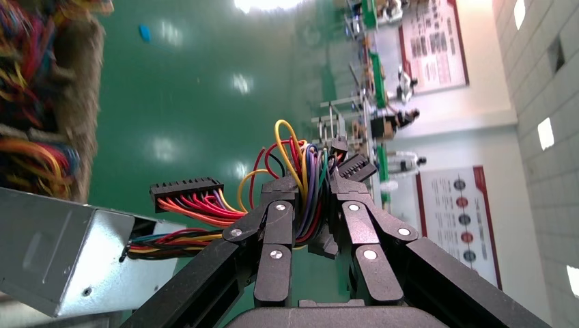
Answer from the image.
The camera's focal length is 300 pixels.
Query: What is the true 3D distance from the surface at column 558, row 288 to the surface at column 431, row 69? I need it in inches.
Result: roughly 220.6 inches
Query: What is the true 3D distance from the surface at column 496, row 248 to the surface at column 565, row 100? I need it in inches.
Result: roughly 136.3 inches
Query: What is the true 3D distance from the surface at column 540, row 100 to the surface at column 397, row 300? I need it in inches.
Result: roughly 303.3 inches
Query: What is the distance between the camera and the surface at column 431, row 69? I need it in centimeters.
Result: roughly 783.8 centimeters
